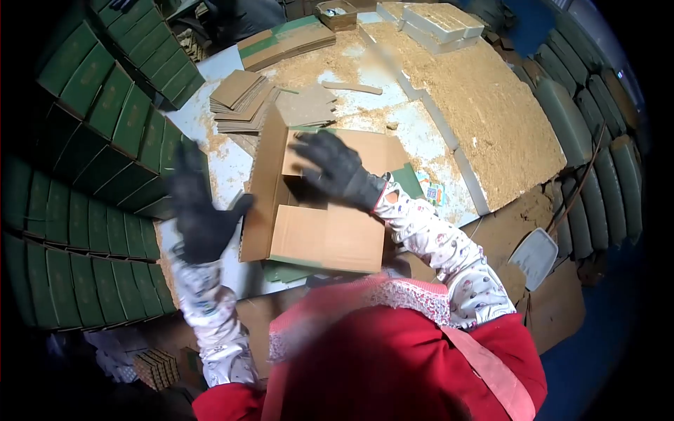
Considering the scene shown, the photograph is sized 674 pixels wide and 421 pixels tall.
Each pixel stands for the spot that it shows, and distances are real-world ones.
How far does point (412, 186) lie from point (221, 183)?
0.617 meters

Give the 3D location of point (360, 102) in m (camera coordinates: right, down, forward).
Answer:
(0.110, -0.370, 0.719)

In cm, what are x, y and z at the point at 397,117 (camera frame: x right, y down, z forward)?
(23.7, -30.6, 69.5)

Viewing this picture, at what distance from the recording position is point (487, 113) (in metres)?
0.619

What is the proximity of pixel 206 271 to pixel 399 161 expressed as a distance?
1.689 ft

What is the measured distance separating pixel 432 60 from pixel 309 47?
0.538m

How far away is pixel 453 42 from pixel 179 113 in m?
1.309

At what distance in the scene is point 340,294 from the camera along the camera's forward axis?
0.303 metres

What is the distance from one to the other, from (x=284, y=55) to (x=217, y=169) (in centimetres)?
56.8

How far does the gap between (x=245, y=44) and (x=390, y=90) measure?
738 millimetres

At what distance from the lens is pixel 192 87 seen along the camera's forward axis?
2.505 ft

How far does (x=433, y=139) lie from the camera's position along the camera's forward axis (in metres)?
0.677

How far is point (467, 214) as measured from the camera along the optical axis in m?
0.613

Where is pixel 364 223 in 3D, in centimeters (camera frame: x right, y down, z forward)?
(5.6, 3.2, 35.2)

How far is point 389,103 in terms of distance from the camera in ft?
2.338

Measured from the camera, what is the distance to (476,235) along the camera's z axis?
4.516 ft

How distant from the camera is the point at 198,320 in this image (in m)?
0.223

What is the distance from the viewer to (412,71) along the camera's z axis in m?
0.663

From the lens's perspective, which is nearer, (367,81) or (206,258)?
(206,258)
